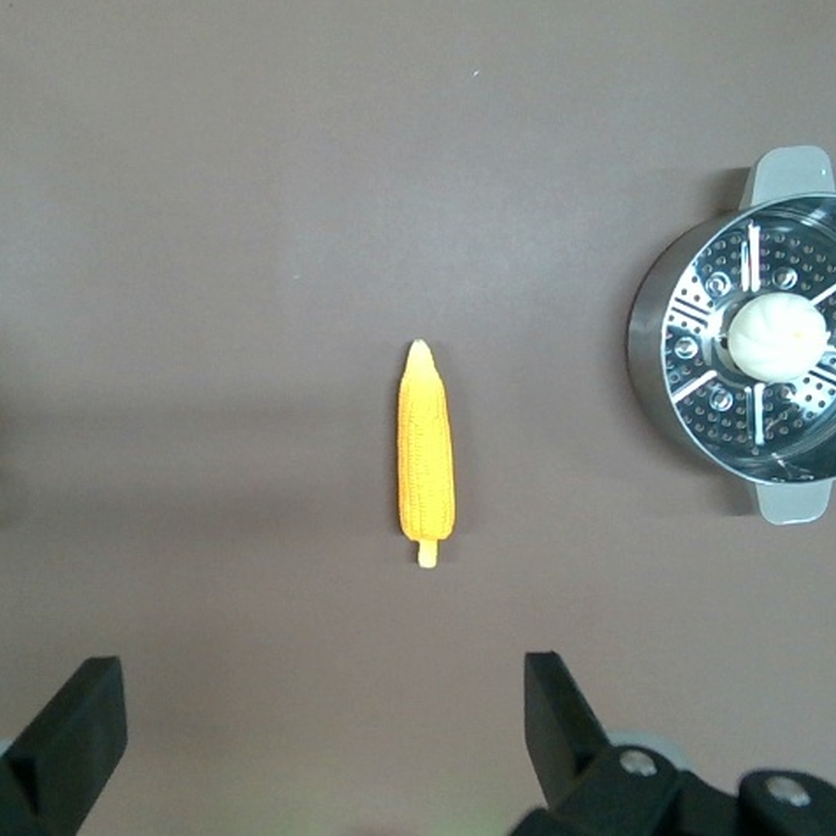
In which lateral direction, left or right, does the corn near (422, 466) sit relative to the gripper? right
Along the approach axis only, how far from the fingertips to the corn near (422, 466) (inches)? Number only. 17.5
